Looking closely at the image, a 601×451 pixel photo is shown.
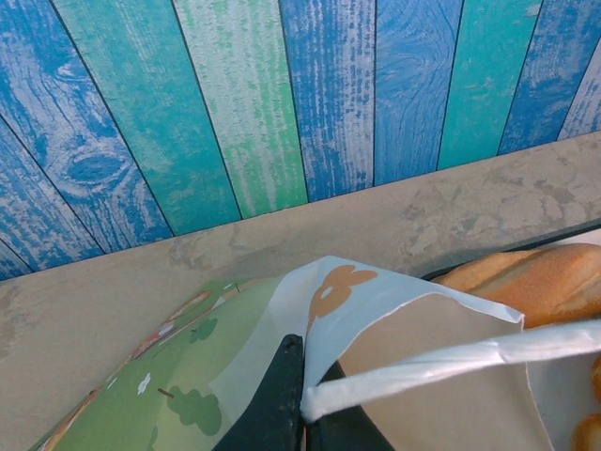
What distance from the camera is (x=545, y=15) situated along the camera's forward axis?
404mm

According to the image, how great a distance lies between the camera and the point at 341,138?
0.46 m

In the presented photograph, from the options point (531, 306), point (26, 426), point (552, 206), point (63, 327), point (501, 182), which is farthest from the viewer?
point (501, 182)

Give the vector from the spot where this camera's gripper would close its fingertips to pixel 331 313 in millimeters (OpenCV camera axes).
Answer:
(7, -10, 2)

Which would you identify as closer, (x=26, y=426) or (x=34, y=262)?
(x=26, y=426)

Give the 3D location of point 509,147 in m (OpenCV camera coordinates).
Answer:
(0.299, -0.113, 0.525)

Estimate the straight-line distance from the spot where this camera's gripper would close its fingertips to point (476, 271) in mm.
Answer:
287

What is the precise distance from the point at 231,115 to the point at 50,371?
1.067 ft

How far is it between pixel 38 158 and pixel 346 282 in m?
0.41

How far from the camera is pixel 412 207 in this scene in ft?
1.52

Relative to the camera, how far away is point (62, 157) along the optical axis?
39.2cm

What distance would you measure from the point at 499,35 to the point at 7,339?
0.64 meters

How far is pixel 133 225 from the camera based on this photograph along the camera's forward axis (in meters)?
0.47

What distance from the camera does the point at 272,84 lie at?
1.282 feet

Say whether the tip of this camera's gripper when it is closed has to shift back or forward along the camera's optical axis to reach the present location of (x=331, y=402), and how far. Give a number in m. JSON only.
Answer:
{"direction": "back", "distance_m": 0.035}

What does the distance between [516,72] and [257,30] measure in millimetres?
320

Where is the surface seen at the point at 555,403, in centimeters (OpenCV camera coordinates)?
(20.4, 14.3, 29.2)

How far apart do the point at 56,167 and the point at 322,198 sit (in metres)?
0.32

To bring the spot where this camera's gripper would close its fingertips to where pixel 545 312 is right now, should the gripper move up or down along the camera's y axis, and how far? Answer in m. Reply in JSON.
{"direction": "down", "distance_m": 0.040}

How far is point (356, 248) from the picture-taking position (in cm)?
42.9

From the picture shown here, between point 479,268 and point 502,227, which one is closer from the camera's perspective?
point 479,268

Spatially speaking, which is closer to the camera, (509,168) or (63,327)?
(63,327)

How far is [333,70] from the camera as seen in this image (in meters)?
0.40

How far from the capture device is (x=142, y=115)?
38.2 centimetres

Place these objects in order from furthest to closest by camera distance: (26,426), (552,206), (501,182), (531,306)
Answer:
(501,182), (552,206), (26,426), (531,306)

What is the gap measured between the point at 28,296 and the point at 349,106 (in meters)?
0.45

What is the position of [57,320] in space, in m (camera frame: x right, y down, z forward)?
(-0.275, 0.107, 0.409)
